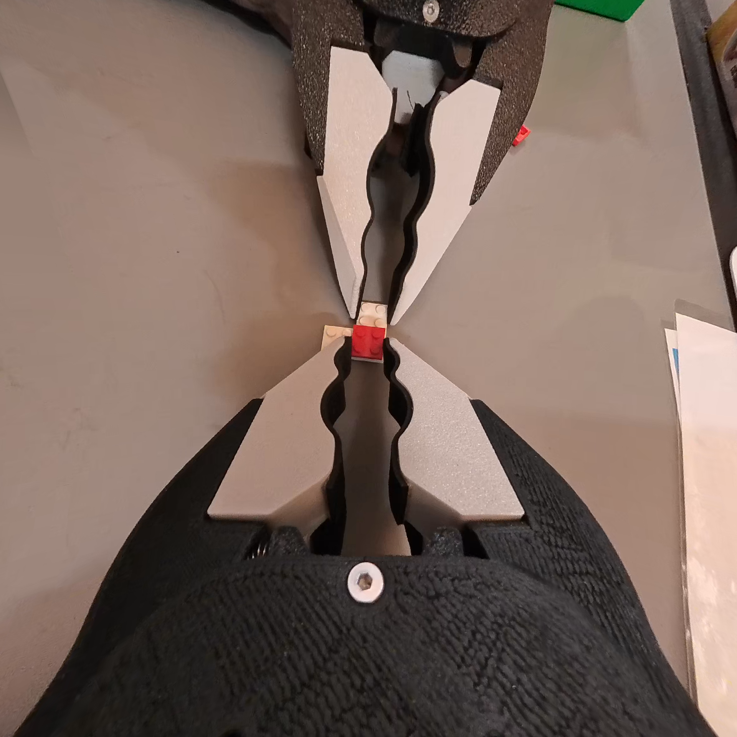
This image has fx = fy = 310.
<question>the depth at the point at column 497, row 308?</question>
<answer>Approx. 18.4 centimetres</answer>
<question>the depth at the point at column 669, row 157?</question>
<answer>Approx. 24.5 centimetres</answer>
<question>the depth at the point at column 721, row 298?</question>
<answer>Approx. 21.7 centimetres</answer>
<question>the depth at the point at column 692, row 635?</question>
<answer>Approx. 15.4 centimetres</answer>
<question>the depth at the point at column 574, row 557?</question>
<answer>Approx. 5.7 centimetres</answer>
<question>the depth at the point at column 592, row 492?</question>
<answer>Approx. 16.5 centimetres</answer>
